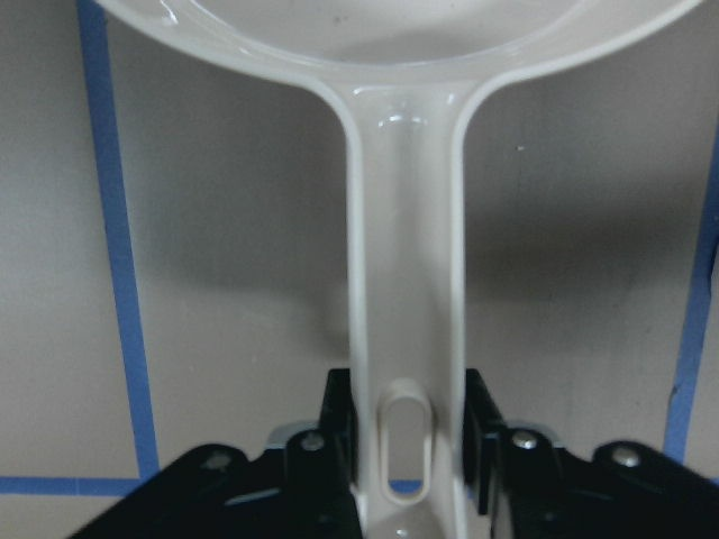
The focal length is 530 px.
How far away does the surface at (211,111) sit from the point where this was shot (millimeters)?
198 millimeters.
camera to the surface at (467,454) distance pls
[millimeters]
131 millimeters.
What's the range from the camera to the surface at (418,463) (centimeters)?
20.4 centimeters.
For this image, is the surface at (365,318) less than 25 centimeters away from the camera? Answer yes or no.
Yes.
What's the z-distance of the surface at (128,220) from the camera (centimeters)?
20.9 centimeters.
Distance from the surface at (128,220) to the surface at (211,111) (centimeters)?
5.5 centimeters.
